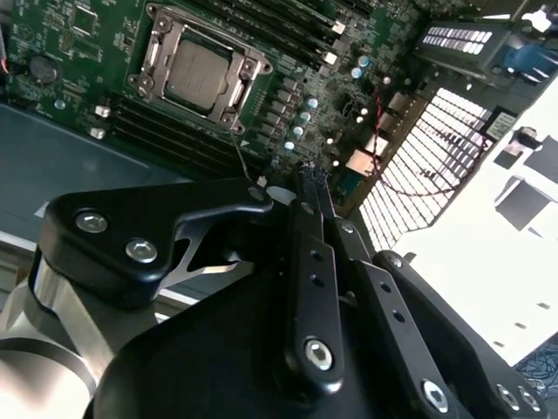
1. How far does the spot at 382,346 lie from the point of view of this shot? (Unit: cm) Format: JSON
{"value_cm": 7.5}
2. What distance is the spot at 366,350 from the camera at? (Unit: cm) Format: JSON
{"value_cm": 7.9}
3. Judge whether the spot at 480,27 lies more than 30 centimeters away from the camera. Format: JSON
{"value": false}
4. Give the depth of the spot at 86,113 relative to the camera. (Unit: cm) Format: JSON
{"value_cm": 29.4}
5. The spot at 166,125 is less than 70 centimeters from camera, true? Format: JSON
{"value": true}
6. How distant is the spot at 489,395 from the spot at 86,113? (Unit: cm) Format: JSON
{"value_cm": 32.8}
